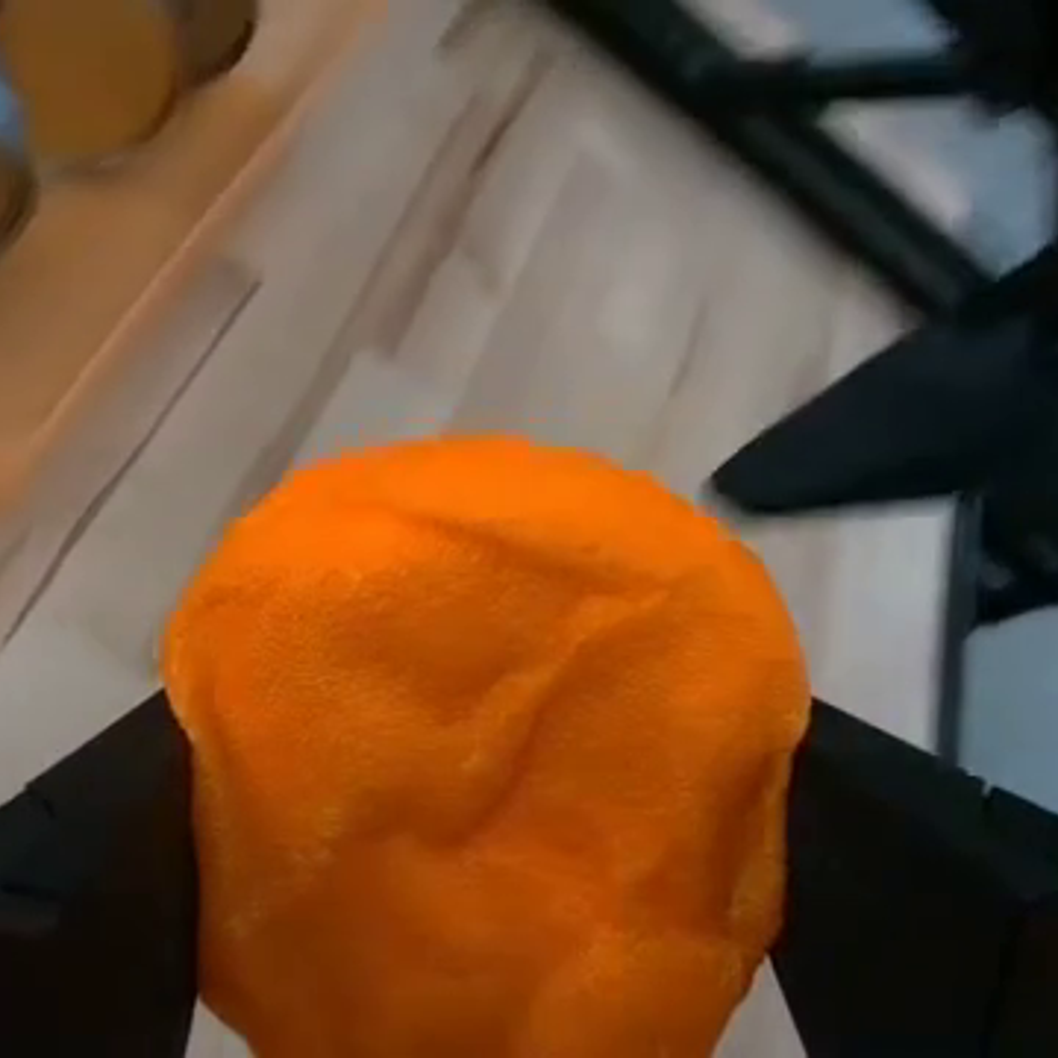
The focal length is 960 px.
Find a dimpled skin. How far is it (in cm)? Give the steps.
Position in the image: (489, 671)
Opposite edges: (195, 747), (794, 747)
Span in pixels = 794 - 195 = 599 px
True span ≈ 5.5 cm
Distance = focal length · true span / span in pixels = 960 · 5.5 / 599 = 8.8 cm
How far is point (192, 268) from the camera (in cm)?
34.7
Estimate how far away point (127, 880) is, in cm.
7.0
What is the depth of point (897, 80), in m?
0.479
